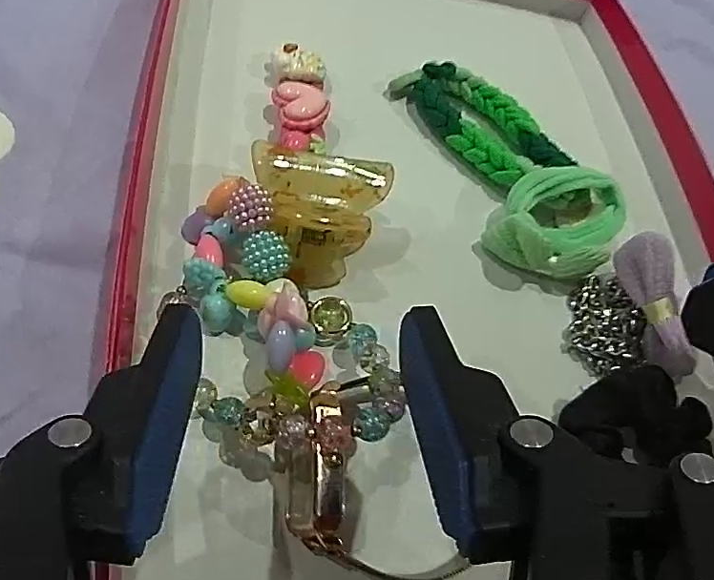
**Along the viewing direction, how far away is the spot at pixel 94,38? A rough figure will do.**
Around 182 mm.

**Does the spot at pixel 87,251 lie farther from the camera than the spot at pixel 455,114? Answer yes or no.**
No.

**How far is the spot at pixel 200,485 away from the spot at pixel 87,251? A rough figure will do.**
Roughly 74 mm in a straight line.

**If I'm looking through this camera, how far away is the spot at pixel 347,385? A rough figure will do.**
Its depth is about 142 mm.

